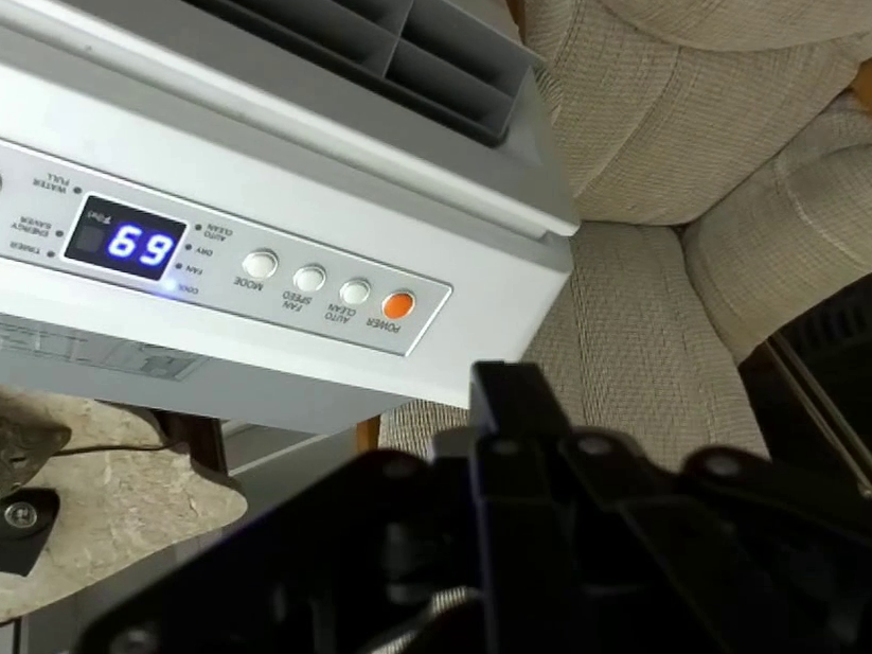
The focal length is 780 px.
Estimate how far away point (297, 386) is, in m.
0.45
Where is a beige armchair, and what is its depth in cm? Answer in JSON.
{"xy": [759, 187], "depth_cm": 91.3}
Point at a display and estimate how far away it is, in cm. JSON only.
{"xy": [123, 240], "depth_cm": 30.7}
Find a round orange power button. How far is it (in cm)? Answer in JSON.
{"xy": [401, 300], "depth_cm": 37.9}
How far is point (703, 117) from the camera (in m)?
0.85
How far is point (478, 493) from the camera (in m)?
0.11
